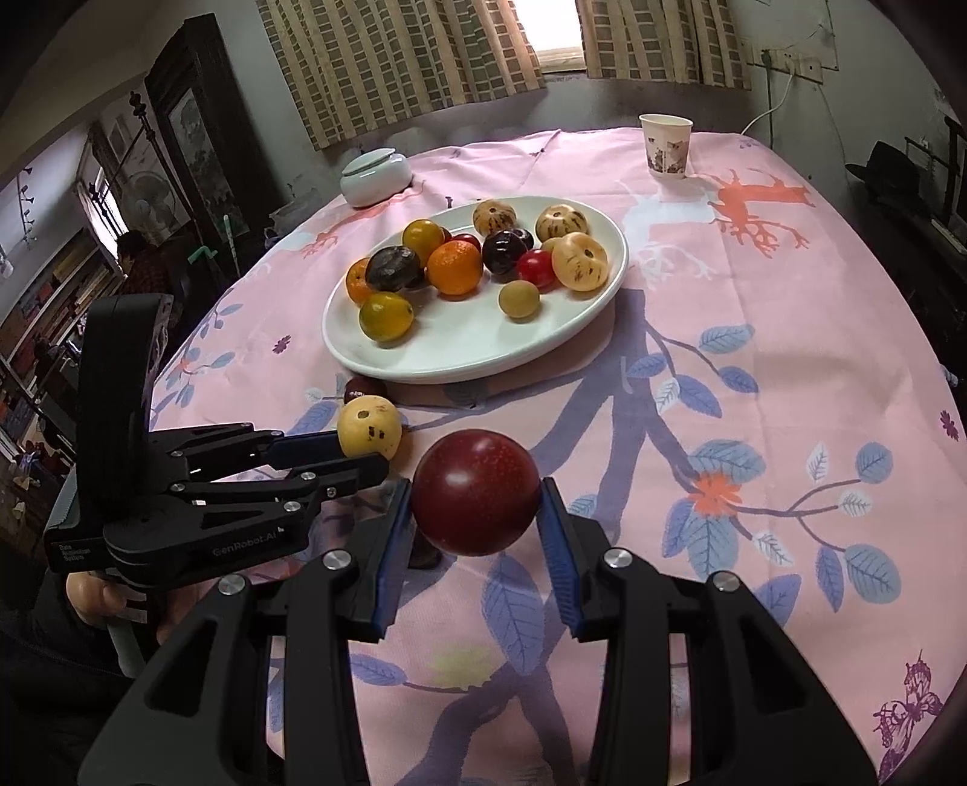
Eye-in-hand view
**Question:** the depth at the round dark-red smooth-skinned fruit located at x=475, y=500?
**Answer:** 9.8 cm, roughly.

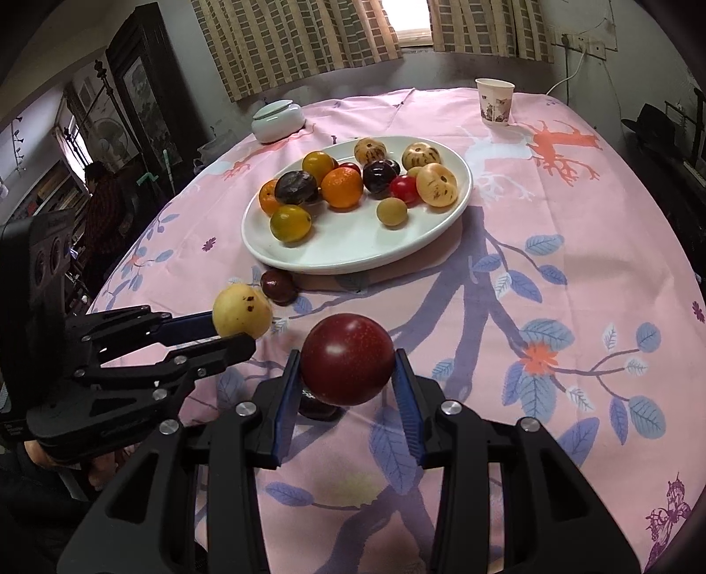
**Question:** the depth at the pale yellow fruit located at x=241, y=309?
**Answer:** 15.0 cm, roughly.

